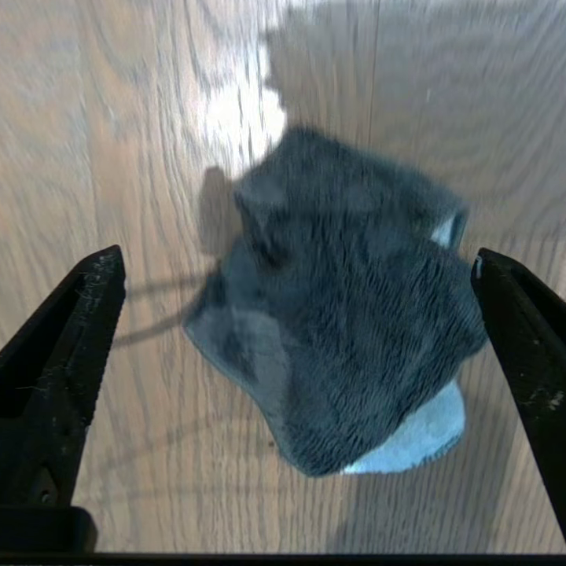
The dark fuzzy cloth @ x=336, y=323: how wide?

roughly 120 mm

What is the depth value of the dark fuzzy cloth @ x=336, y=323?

roughly 201 mm

